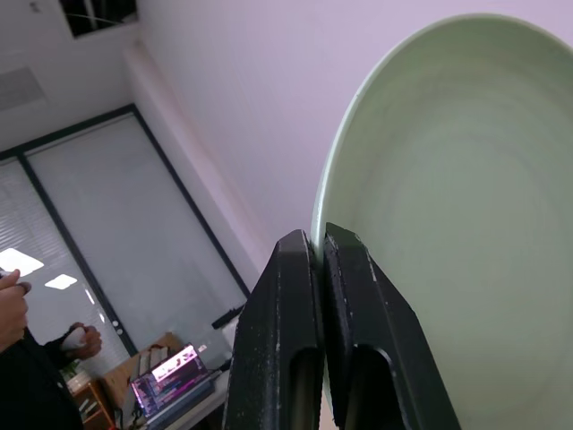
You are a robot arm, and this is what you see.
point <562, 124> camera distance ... 6 inches.
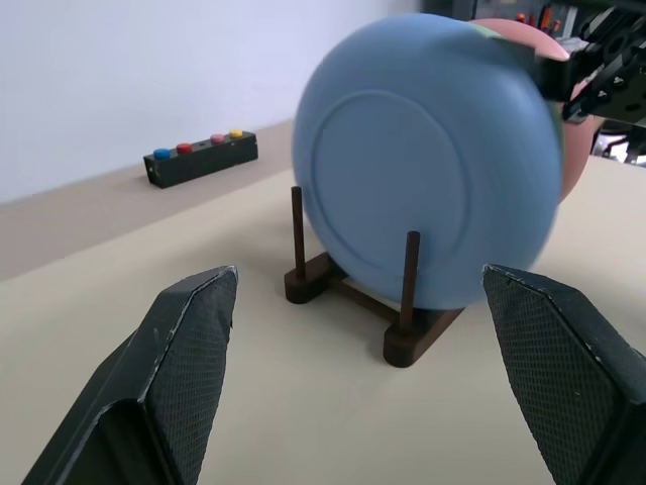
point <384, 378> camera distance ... 10 inches.
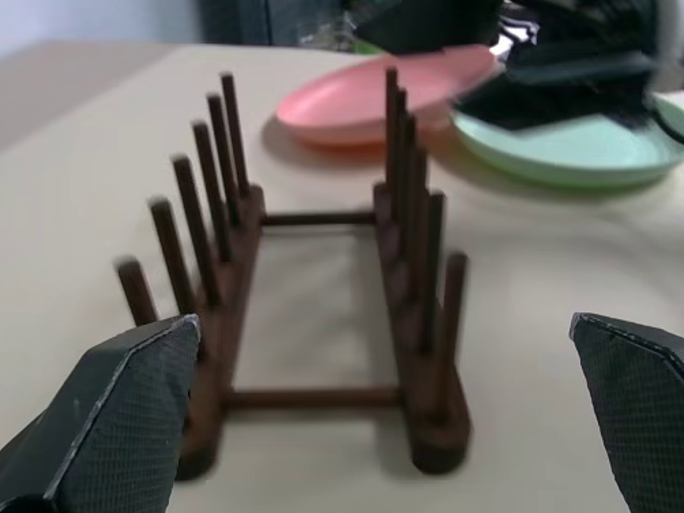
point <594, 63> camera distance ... 8 inches.
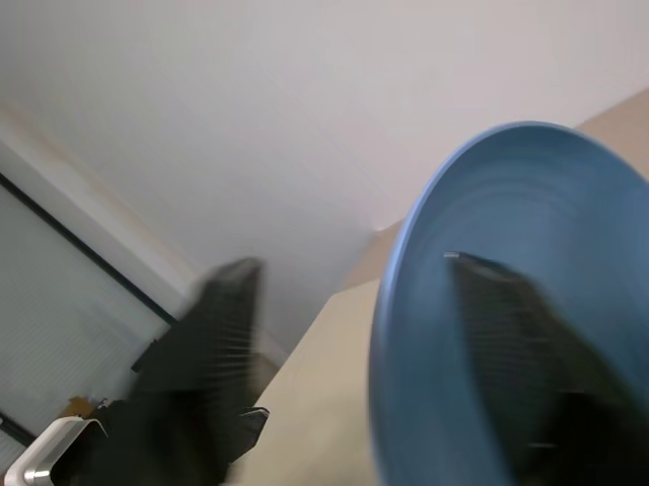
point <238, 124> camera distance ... 35 inches.
